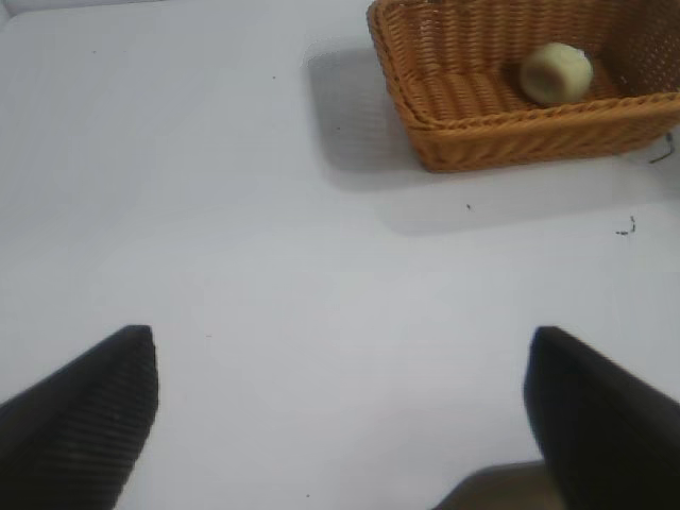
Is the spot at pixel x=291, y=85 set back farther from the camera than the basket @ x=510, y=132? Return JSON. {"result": true}
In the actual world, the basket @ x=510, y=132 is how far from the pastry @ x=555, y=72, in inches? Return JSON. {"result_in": 4.7}
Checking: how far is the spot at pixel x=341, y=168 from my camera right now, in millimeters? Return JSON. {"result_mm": 454}
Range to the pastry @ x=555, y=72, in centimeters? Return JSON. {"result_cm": 46.0}
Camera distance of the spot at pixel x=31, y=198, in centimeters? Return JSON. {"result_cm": 43.9}
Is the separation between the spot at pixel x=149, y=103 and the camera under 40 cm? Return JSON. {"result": false}
